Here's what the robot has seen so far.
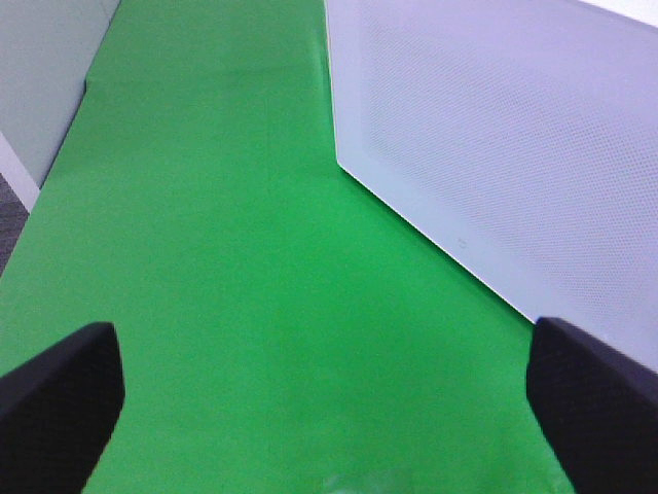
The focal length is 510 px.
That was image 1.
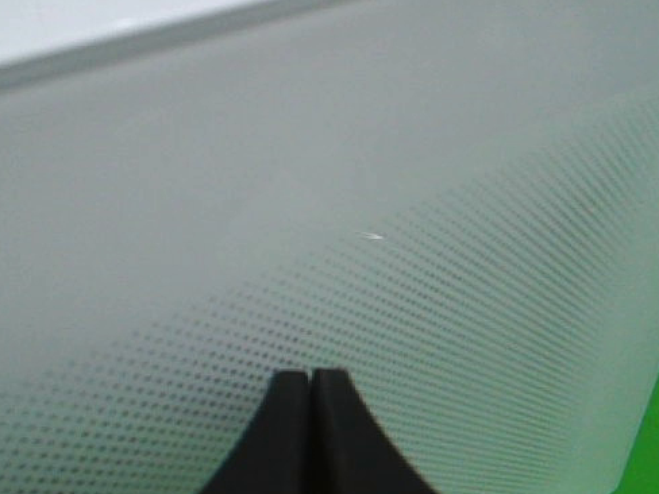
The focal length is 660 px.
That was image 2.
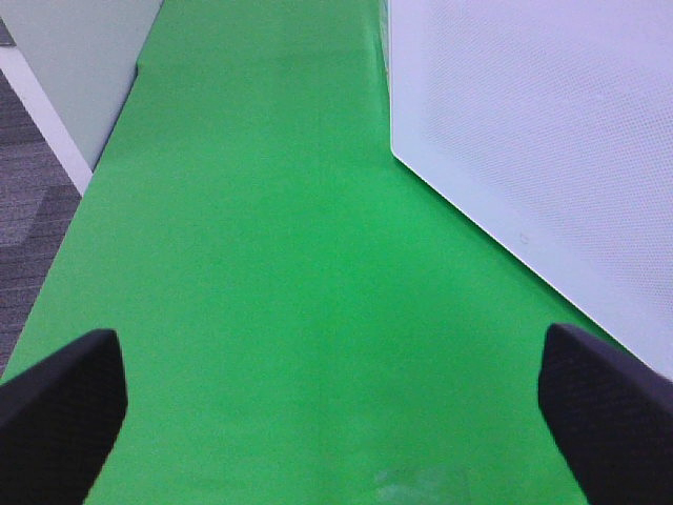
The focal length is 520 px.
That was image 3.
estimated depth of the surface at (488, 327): 16.5 inches
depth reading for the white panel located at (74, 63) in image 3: 24.6 inches
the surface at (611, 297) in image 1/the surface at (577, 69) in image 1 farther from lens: The surface at (611, 297) in image 1
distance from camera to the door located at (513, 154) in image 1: 13.3 inches
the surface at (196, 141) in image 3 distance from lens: 25.3 inches
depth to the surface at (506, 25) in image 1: 11.6 inches
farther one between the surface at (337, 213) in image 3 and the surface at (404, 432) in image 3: The surface at (337, 213) in image 3
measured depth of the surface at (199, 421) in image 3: 15.4 inches
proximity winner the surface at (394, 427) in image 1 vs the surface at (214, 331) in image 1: The surface at (394, 427) in image 1
